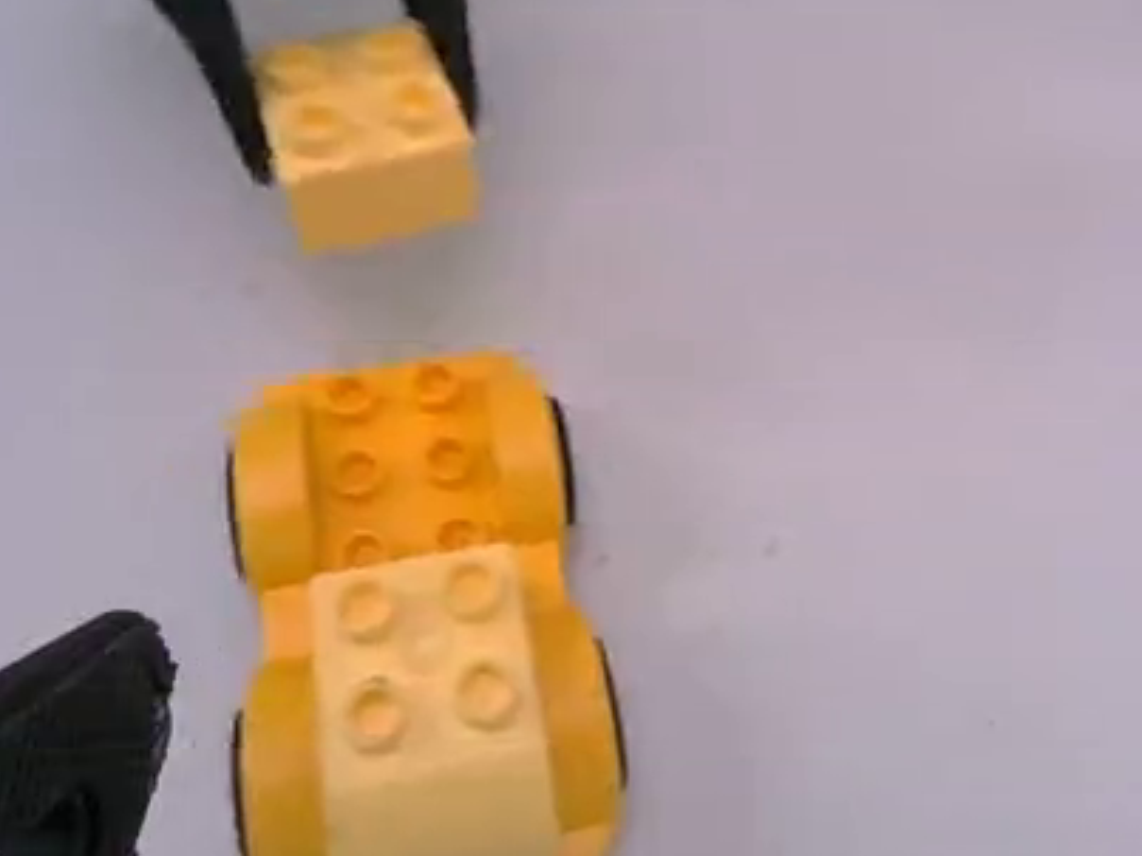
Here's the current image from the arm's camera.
**Find the held block. Give the pixel, then the depth in centimetres.**
column 366, row 143, 18.3 centimetres

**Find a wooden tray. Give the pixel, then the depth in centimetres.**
Not in the image

